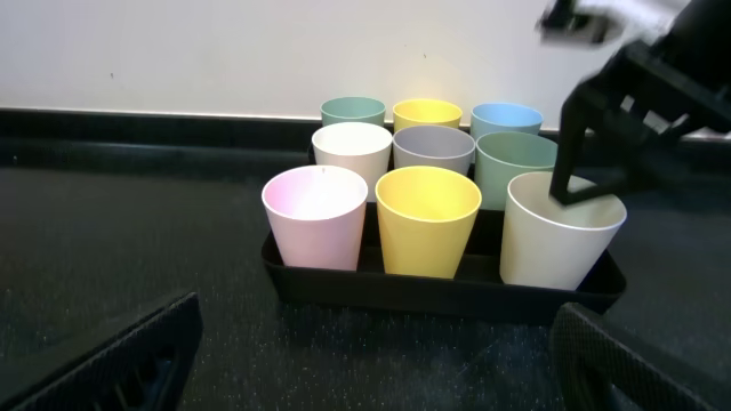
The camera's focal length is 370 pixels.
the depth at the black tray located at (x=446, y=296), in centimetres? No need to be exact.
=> 29 cm
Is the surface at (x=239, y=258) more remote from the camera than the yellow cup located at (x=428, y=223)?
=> Yep
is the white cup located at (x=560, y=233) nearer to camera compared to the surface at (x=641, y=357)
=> Nope
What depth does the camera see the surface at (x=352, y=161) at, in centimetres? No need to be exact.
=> 35 cm
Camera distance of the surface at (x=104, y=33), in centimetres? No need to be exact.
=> 54 cm
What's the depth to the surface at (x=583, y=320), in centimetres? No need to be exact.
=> 8 cm
